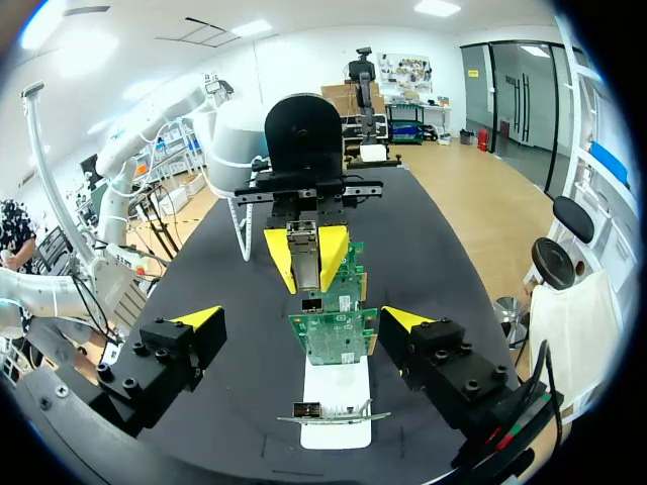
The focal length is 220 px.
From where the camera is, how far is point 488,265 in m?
1.093

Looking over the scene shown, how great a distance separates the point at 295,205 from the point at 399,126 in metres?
3.725

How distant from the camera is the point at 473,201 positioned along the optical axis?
1666mm

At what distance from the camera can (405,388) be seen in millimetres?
189

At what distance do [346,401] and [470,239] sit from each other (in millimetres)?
1651

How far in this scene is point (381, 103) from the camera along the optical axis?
271.9 cm

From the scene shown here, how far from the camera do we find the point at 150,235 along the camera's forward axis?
7.619 ft

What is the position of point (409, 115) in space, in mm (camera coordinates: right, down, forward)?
(1818, -2198, 3142)

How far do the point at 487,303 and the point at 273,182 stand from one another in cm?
35.8

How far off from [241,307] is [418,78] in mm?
4342

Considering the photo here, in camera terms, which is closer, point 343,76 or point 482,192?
point 482,192

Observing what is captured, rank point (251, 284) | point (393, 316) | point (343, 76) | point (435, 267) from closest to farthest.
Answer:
1. point (393, 316)
2. point (435, 267)
3. point (251, 284)
4. point (343, 76)

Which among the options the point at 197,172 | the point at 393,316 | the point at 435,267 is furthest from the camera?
the point at 197,172

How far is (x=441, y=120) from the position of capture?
3.110 m

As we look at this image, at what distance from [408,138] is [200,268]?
3.748 meters

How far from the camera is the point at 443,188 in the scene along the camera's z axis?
192.9 centimetres

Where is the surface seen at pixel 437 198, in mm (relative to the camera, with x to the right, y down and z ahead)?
(1242, -366, 1807)

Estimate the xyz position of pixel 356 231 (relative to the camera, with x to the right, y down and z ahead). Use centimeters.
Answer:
(9.8, -0.8, 44.8)

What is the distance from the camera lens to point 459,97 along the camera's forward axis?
108.65 inches

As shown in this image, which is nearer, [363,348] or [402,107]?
[363,348]

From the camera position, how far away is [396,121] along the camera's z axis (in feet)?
10.067

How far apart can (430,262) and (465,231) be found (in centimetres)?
147.3

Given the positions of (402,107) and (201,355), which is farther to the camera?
(402,107)
